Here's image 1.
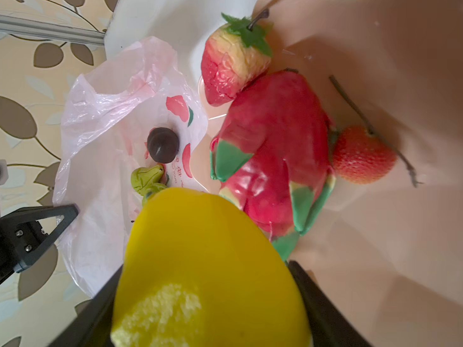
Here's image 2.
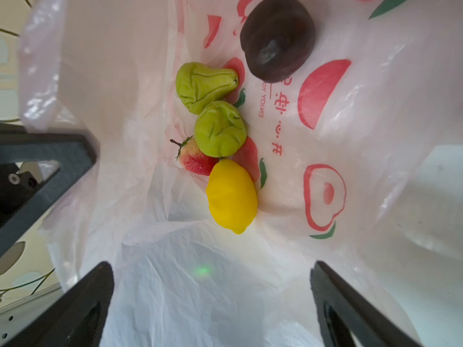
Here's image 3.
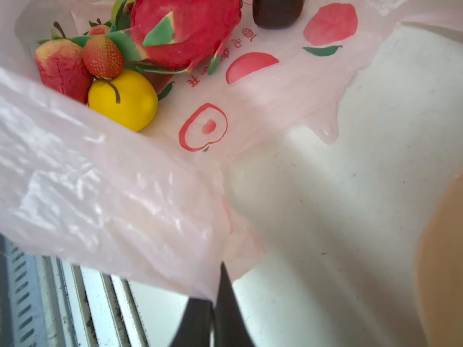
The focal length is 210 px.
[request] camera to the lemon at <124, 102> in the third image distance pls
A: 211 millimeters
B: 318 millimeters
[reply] A
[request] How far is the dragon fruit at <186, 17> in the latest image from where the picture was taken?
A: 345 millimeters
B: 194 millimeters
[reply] B
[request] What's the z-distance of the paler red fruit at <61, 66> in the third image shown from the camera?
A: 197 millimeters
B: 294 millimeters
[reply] A
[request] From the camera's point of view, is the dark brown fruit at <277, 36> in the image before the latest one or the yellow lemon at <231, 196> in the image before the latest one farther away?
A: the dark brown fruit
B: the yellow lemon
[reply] B
